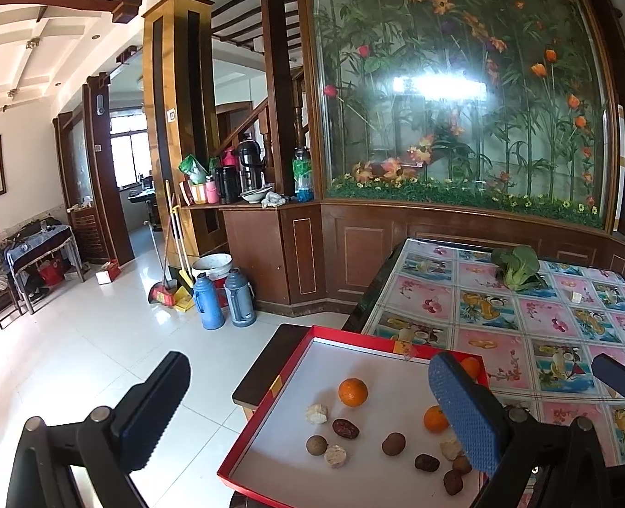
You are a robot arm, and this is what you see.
Work out which of the surface at x=284, y=199 and the white floor located at x=200, y=456 is closer to the camera. Reply in plain English. It looks like the white floor located at x=200, y=456 is nearer.
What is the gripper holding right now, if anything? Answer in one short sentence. The gripper isn't holding anything.
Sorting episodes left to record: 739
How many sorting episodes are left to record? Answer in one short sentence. There are 739 sorting episodes left to record.
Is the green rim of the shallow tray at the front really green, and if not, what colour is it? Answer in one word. Red
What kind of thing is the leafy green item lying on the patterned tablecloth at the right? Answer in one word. Vegetable
